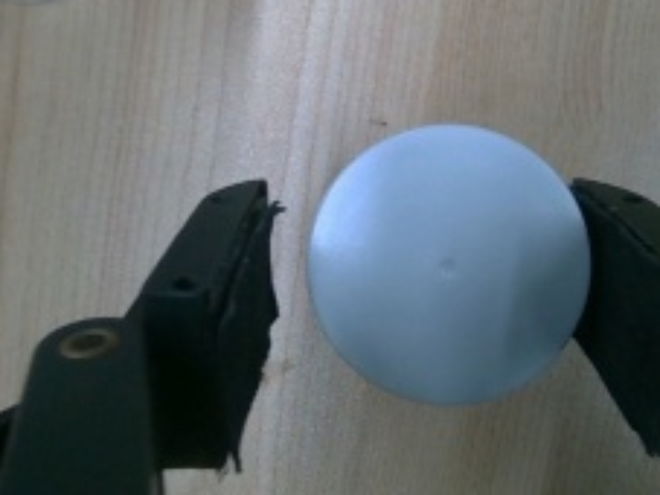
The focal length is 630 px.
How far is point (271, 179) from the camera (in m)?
0.142
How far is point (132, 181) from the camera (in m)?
0.144
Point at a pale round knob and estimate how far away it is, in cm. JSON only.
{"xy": [449, 243], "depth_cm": 8.9}
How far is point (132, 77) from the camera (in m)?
0.143
